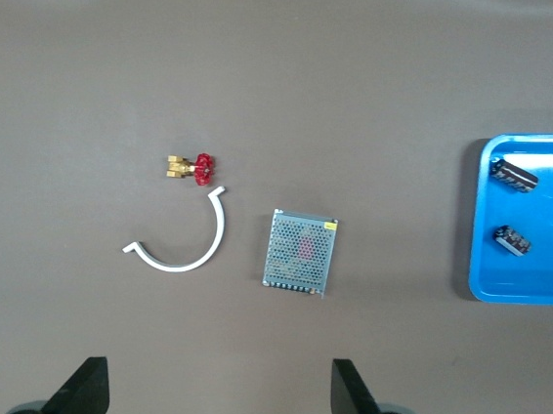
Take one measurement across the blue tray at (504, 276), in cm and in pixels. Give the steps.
Real size ~ 26.1 cm
Edges: (510, 135), (510, 302)
Apparent size = 302 - 135 = 167 px
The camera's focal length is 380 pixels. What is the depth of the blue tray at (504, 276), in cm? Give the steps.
Depth = focal length * real size / apparent size = 380 * 26.1 / 167 = 59.4 cm
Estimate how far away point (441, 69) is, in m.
0.59
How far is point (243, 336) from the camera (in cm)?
66.2
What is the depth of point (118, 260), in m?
0.66
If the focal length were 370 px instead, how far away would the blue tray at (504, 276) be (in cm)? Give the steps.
Depth = focal length * real size / apparent size = 370 * 26.1 / 167 = 57.8 cm
